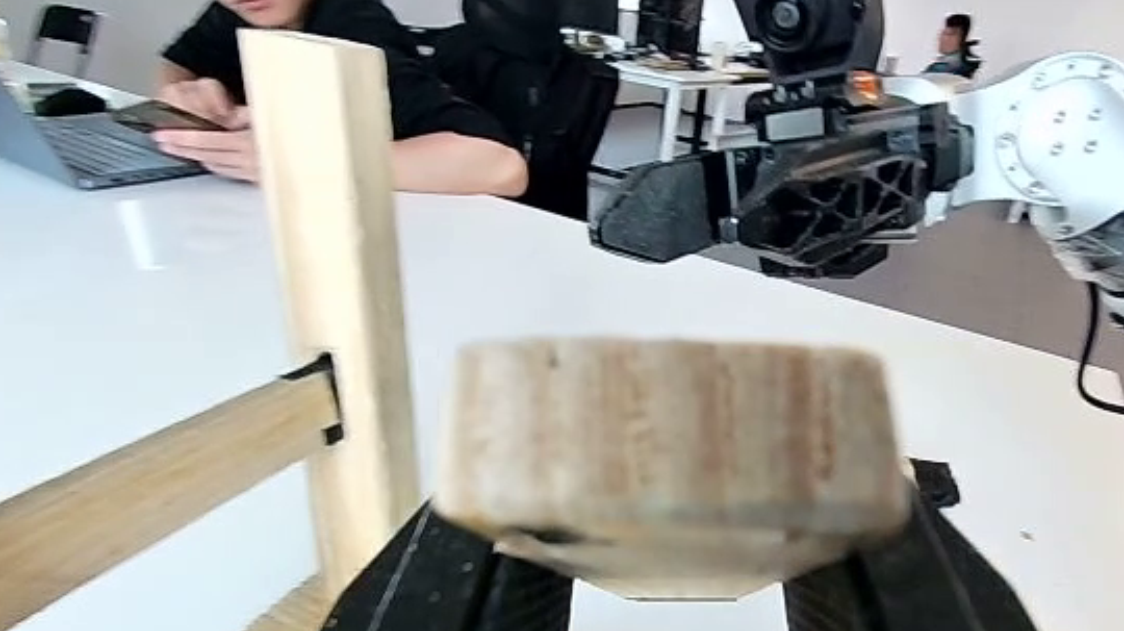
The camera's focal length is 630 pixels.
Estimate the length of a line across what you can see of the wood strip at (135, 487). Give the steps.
True size ~ 2.4 cm
Edge pixels: (115, 453), (163, 535)
Size in pixels = sqrt((163 - 115)**2 + (535 - 453)**2) = 95 px
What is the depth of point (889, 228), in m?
0.23
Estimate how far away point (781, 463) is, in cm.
5.8
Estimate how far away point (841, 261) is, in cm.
23.6
